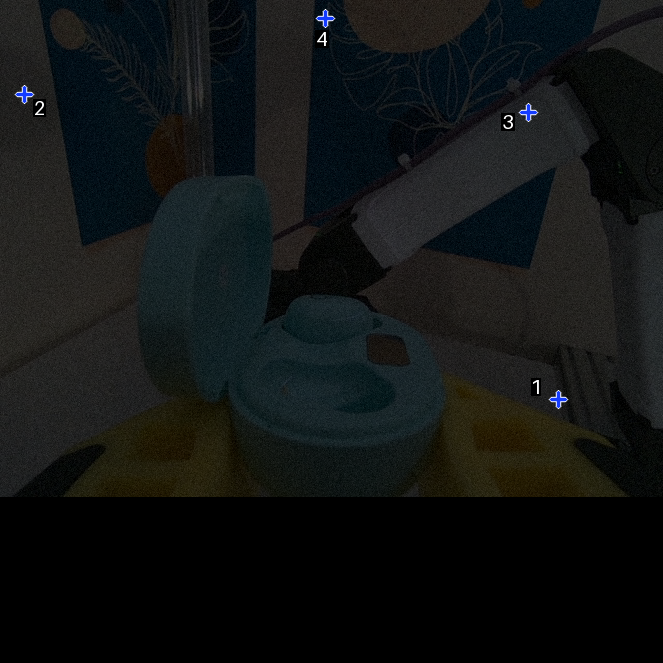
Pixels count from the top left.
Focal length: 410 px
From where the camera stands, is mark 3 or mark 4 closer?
mark 3
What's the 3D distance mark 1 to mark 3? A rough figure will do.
464 millimetres
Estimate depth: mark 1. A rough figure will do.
570 millimetres
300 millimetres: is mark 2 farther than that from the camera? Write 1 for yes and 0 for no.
1
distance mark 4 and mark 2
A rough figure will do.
458 millimetres
